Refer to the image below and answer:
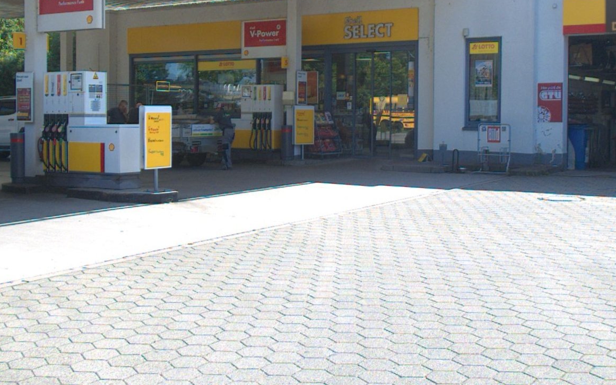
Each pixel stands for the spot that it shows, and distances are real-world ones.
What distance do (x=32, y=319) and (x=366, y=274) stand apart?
3.19 metres

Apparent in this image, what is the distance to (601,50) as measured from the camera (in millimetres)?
21704

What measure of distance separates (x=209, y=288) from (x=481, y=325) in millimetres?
2525

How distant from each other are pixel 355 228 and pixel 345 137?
13122mm

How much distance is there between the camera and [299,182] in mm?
17576

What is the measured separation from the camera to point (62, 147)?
1516 cm

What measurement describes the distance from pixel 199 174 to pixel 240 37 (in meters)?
7.08

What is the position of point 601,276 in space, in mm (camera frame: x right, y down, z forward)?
(2772, 751, 8162)

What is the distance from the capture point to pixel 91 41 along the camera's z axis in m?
28.4

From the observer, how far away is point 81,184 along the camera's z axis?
15.0 metres

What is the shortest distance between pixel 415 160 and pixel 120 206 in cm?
1033

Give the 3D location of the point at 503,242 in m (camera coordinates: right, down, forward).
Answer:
(2.29, 0.56, 10.11)

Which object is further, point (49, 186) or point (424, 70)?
point (424, 70)

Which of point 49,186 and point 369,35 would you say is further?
point 369,35

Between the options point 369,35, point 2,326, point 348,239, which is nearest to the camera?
point 2,326

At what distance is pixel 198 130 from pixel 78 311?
14.3 metres

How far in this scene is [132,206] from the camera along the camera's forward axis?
1341cm

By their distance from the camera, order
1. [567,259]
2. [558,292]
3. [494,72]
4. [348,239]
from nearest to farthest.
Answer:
[558,292]
[567,259]
[348,239]
[494,72]

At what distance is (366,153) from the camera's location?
2651 cm

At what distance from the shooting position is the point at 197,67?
26.5 metres

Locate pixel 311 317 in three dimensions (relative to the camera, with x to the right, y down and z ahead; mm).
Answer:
(28, 923, 6754)

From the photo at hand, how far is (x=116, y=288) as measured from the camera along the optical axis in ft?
25.5

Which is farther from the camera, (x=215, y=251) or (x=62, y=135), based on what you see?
(x=62, y=135)
